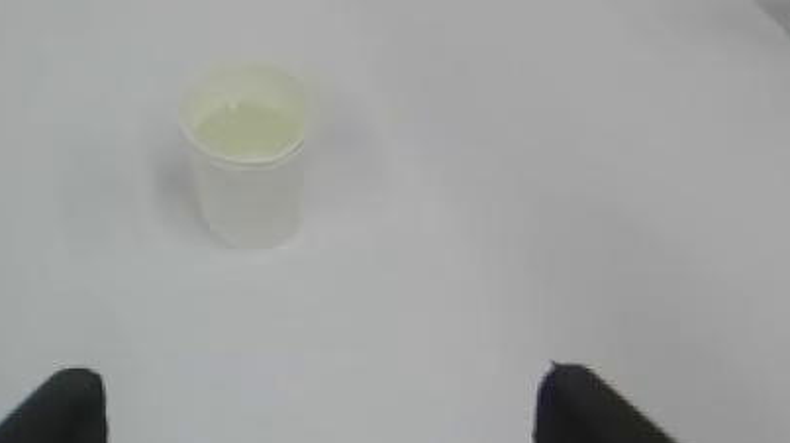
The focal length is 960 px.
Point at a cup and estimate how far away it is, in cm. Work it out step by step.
Position in the image: (246, 114)
Edge pixels: (243, 67), (243, 247)
Apparent size = 247 - 67 = 180 px
Actual size: about 9.6 cm
Depth = focal length * actual size / apparent size = 960 * 9.6 / 180 = 51.2 cm
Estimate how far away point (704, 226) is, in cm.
53.1
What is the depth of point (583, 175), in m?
0.555
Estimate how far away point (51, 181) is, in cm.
55.1
